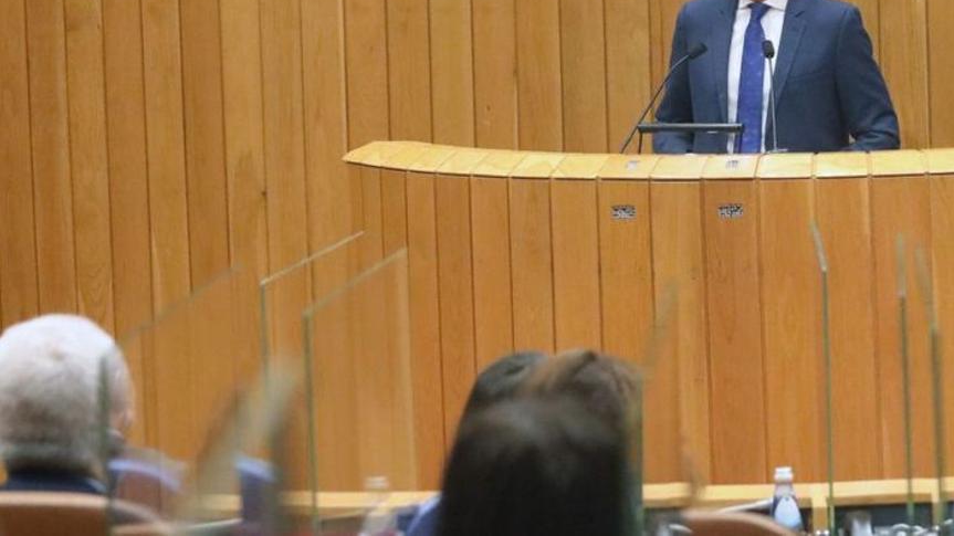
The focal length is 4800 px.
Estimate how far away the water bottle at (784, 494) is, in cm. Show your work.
Edges: (779, 466), (793, 530)
Actual span ≈ 12.3 cm
Span in pixels = √((793 − 779)² + (530 − 466)²) = 66 px
Distance from the camera = focal length × actual span ÷ span in pixels = 4800 × 12.3 ÷ 66 = 894.5 cm
